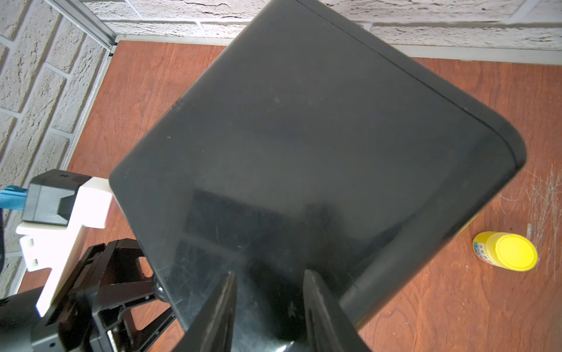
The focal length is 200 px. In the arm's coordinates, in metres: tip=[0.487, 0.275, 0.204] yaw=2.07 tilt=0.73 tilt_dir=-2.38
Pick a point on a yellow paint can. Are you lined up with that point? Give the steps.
Yellow paint can: at (504, 250)
Spot straight below the gripper: (275, 285)
Error right in the image ≈ 0.203 m
Error up in the image ≈ 0.008 m
Image right, in the arm's axes = (cos(yaw), sin(yaw)) = (cos(2.07), sin(2.07)) = (-0.479, 0.878)
Image up, in the arm's axes = (-sin(yaw), cos(yaw)) = (-0.878, -0.479)
Move = error right × image right + error up × image up = 0.203 × (-0.479, 0.878) + 0.008 × (-0.878, -0.479) = (-0.104, 0.174) m
Target = tip + move = (0.487, 0.275) + (-0.104, 0.174) = (0.383, 0.449) m
Length of the move = √((-0.104)² + 0.174²) = 0.203 m
Lined up (within 0.02 m)? 0.203 ≥ 0.02, so no
